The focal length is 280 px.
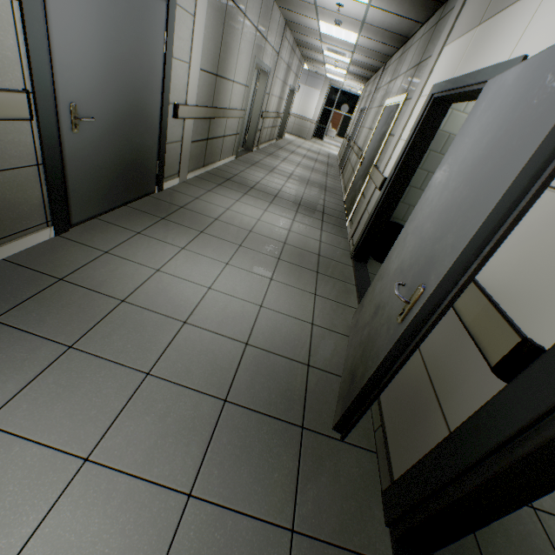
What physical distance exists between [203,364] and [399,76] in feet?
20.5

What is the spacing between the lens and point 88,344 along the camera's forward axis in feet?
5.73

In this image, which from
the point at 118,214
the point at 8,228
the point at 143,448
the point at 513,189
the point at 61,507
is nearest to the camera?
the point at 513,189

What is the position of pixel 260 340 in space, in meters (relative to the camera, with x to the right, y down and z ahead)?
(-0.14, 0.50, 2.20)

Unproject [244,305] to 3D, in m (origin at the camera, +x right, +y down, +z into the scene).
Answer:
(-0.29, 0.25, 2.50)

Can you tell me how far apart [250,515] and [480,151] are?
202 cm

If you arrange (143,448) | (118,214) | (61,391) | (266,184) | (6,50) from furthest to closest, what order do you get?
(266,184), (118,214), (6,50), (61,391), (143,448)

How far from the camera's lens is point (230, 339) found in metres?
2.12

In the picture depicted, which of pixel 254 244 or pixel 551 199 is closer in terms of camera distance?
pixel 551 199

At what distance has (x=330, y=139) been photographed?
24204mm

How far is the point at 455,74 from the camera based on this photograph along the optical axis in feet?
8.55

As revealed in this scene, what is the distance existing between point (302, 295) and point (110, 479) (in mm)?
2070

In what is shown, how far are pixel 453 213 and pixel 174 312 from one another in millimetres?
1944

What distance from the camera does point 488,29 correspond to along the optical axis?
2247 millimetres

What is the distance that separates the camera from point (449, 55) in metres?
2.96

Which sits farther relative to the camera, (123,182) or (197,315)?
(123,182)

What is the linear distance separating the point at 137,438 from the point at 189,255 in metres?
1.85

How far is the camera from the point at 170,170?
4.22m

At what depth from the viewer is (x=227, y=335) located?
215 centimetres

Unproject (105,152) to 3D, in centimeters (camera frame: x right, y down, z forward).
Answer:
(-172, -125, 278)

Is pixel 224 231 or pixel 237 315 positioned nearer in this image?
pixel 237 315

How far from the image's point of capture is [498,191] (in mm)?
983

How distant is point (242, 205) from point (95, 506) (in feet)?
13.2
